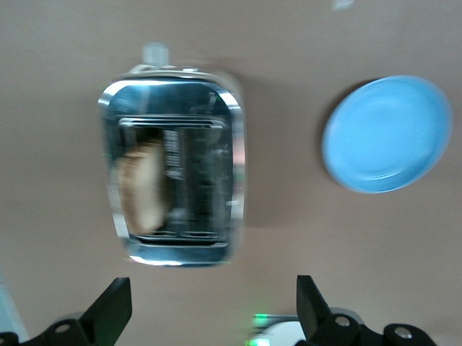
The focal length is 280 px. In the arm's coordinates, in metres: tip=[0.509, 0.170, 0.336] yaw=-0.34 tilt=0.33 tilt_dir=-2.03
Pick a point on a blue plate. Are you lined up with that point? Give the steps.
Blue plate: pixel (387, 133)
Spot straight below the gripper: (229, 170)
Offset right in the image ≈ 0.260 m
Offset up in the image ≈ -0.006 m (as if seen from straight overhead; perspective puts the point's pixel above the landing spot)
Image right, in the arm's axes = (cos(yaw), sin(yaw)) = (cos(-0.34), sin(-0.34)) = (0.943, -0.333)
Image up, in the arm's axes = (-sin(yaw), cos(yaw)) = (0.333, 0.943)
Move = offset right · image right + offset up · image up = 0.260 · (0.943, -0.333) + (-0.006) · (0.333, 0.943) = (0.243, -0.092) m
Target = tip + move = (0.509, 0.170) + (0.243, -0.092) = (0.752, 0.078) m
Length of the move = √(0.243² + (-0.092)²) = 0.260 m
Lined up (within 0.02 m)? 0.260 ≥ 0.02, so no
